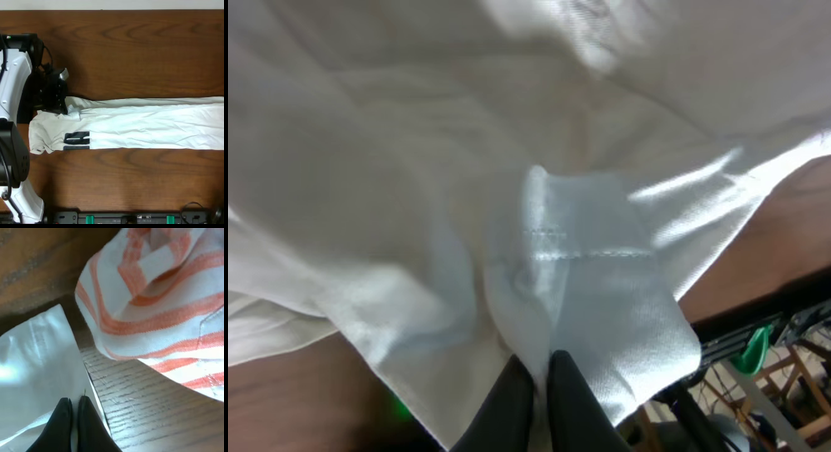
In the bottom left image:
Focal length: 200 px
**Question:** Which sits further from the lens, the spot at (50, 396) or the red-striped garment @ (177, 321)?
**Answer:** spot at (50, 396)

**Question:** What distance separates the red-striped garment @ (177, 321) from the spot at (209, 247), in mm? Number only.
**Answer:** 41

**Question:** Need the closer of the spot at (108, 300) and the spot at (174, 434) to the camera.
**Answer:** spot at (108, 300)

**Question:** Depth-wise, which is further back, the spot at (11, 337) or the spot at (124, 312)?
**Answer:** spot at (11, 337)

